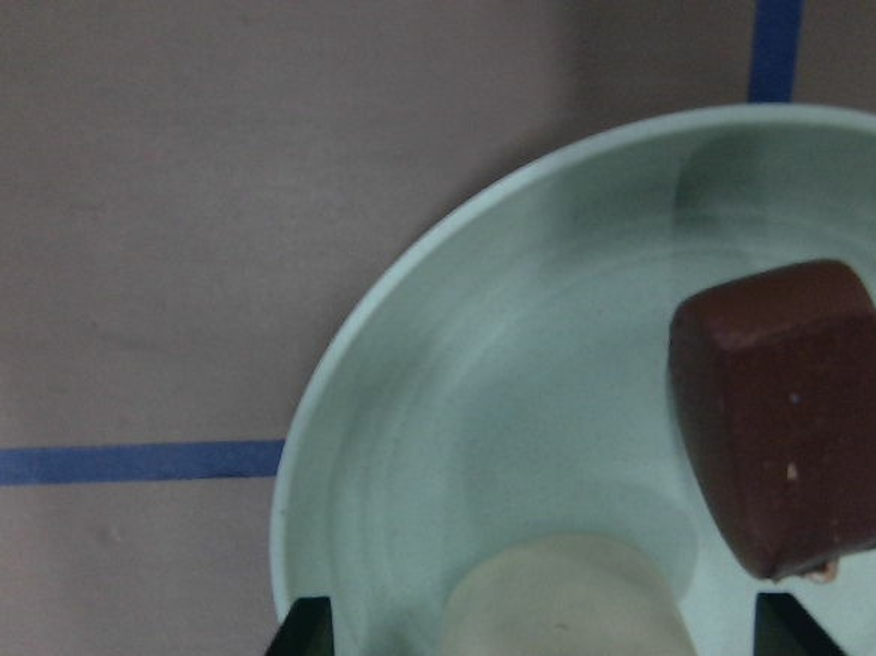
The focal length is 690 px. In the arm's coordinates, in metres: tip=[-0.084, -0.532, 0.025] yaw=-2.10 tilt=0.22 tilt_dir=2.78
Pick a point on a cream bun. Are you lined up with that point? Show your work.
Cream bun: pixel (564, 631)
Where the gripper would land: (538, 611)
Error right in the image ≈ 0.003 m
Error up in the image ≈ 0.006 m, after correcting for the viewing angle (in raw pixels, the point is below the landing spot)
Image right, in the arm's axes = (cos(yaw), sin(yaw)) = (cos(-2.10), sin(-2.10)) = (-0.505, -0.863)
Image up, in the arm's axes = (-sin(yaw), cos(yaw)) = (0.863, -0.505)
Move = error right * image right + error up * image up = 0.003 * (-0.505, -0.863) + 0.006 * (0.863, -0.505) = (0.004, -0.006) m
Goal = tip + move = (-0.084, -0.532) + (0.004, -0.006) = (-0.080, -0.538) m
Distance to move = sqrt(0.004^2 + (-0.006)^2) = 0.007 m
Lined up (within 0.02 m)? 0.007 < 0.02, so yes
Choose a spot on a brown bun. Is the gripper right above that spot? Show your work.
Brown bun: pixel (789, 412)
Where the gripper would land: (538, 611)
Error right in the image ≈ 0.042 m
Error up in the image ≈ 0.057 m
Image right, in the arm's axes = (cos(yaw), sin(yaw)) = (cos(-2.10), sin(-2.10)) = (-0.505, -0.863)
Image up, in the arm's axes = (-sin(yaw), cos(yaw)) = (0.863, -0.505)
Move = error right * image right + error up * image up = 0.042 * (-0.505, -0.863) + 0.057 * (0.863, -0.505) = (0.028, -0.065) m
Goal = tip + move = (-0.084, -0.532) + (0.028, -0.065) = (-0.056, -0.597) m
Distance to move = sqrt(0.028^2 + (-0.065)^2) = 0.071 m
Lined up (within 0.02 m)? 0.071 >= 0.02, so no
